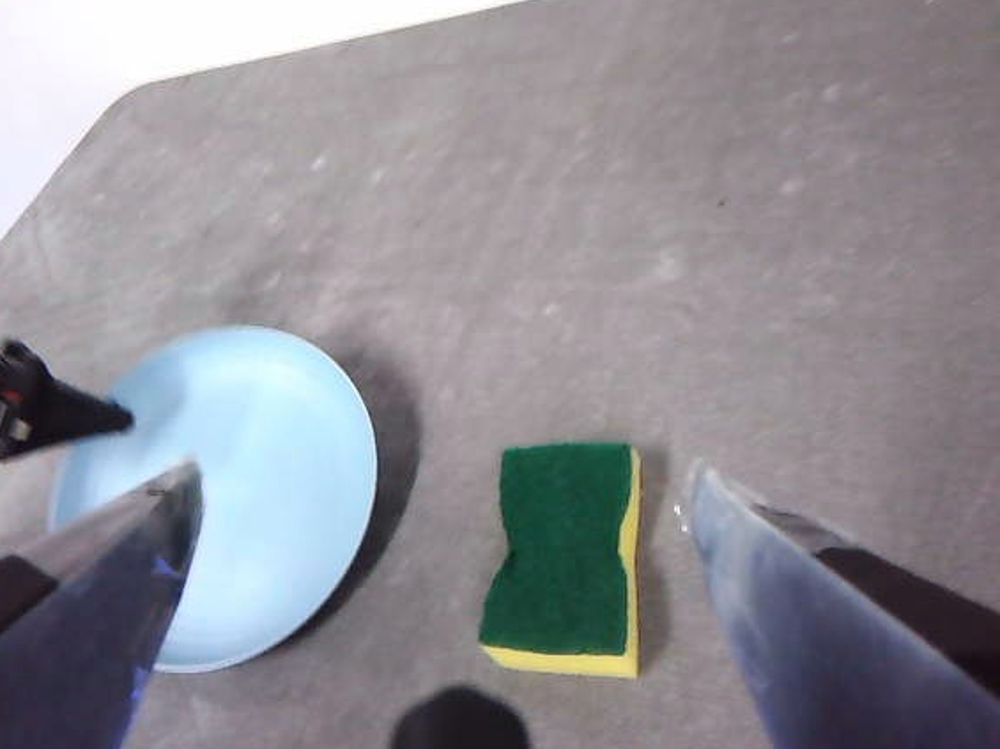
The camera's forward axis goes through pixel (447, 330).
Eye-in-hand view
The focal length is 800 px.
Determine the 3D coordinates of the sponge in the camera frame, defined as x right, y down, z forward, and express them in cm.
(5.2, 10.2, 36.1)
